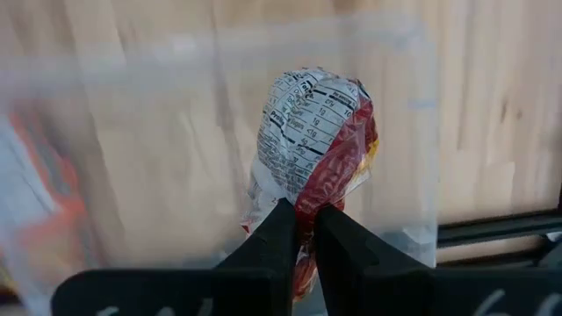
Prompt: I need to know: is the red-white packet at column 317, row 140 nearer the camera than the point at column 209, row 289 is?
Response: No

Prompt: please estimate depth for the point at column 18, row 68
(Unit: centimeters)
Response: Approximately 27.2 centimeters

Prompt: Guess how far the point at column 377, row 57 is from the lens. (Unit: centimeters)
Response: Approximately 29.5 centimeters

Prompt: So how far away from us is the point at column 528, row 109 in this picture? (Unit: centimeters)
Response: Approximately 32.4 centimeters

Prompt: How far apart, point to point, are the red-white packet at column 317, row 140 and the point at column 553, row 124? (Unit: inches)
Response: Approximately 15.1 inches

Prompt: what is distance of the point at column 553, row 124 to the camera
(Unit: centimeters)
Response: Approximately 33.1 centimeters

